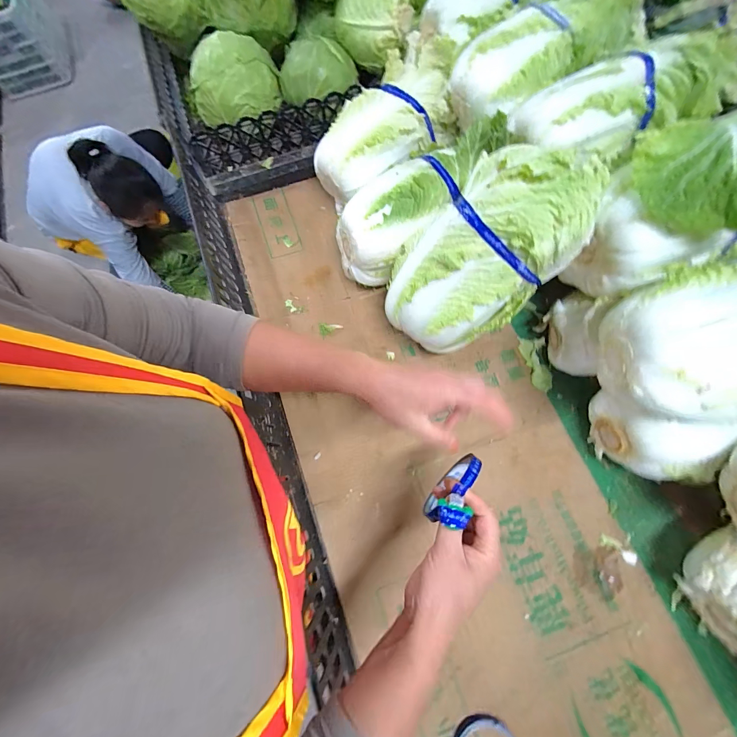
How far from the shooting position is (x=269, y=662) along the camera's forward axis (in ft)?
0.595

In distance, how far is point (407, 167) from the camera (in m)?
0.535

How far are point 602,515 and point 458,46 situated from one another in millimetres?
785

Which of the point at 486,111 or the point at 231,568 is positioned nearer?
the point at 231,568

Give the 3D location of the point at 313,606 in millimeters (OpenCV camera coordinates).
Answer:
(-67, 287, 396)

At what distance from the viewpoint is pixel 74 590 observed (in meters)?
0.133

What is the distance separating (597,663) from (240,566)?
549mm

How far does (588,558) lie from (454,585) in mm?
346

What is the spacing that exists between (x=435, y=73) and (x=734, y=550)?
820mm

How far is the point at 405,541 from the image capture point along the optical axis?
515 mm

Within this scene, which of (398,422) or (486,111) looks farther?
(486,111)

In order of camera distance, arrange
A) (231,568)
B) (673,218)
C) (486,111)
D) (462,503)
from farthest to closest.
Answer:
(486,111)
(673,218)
(462,503)
(231,568)

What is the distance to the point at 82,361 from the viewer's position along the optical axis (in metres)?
0.176

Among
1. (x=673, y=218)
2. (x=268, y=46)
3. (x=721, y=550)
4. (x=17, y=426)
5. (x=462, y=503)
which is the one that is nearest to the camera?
(x=17, y=426)

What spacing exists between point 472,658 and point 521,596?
0.359ft

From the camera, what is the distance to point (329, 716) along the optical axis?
0.275 m

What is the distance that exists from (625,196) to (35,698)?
586mm

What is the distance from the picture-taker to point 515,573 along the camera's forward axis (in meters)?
0.488

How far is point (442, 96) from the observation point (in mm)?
556

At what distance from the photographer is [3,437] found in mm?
136

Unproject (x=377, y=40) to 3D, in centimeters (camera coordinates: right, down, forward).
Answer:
(1.8, -61.9, 61.8)

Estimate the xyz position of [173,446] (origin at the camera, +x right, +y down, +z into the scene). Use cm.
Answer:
(-11.5, 4.6, 19.3)

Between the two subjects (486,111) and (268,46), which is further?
(268,46)
